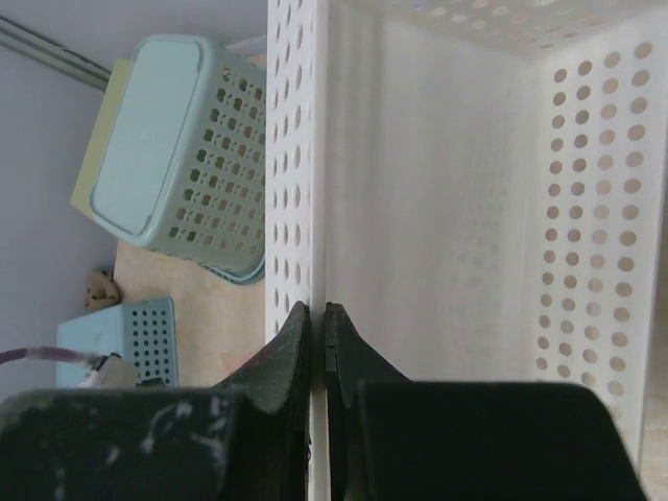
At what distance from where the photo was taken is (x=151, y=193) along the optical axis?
0.429 m

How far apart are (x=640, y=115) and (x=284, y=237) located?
19.9 cm

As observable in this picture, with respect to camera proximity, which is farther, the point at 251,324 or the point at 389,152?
the point at 251,324

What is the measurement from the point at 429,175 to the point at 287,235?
0.328 feet

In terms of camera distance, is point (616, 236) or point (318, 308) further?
point (616, 236)

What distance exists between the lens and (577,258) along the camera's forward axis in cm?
23.9

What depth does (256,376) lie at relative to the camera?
81 mm

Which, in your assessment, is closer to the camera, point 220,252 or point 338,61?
point 338,61

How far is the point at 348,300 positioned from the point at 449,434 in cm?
17.7

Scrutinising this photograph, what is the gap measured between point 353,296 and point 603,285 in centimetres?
14.3

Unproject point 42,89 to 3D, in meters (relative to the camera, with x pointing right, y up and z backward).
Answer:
(-0.509, 0.287, -0.705)

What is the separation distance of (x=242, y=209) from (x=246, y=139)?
0.271ft

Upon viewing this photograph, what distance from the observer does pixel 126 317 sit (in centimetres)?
59.2

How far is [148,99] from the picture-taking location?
455mm

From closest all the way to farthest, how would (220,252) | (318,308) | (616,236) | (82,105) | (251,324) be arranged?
(318,308), (616,236), (220,252), (251,324), (82,105)

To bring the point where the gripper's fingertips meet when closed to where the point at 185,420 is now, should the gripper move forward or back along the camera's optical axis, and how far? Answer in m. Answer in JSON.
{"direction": "back", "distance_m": 0.117}

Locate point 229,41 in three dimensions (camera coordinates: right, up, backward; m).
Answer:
(-0.164, 0.333, -0.635)

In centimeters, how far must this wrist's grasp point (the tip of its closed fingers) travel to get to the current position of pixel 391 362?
9.1

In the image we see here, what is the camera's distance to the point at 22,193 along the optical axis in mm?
694

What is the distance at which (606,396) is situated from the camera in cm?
22.9

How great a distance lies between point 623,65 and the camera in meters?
0.218

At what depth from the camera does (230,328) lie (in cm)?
57.8

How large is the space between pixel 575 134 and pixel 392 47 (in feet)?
0.391

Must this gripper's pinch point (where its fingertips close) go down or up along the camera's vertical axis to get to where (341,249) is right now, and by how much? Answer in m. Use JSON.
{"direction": "up", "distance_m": 0.022}

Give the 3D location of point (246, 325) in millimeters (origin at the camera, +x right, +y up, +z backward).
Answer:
(-120, -98, -562)

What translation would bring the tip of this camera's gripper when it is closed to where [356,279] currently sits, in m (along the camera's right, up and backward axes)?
(0.015, 0.007, -0.062)

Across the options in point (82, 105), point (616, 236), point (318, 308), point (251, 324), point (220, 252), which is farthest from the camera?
point (82, 105)
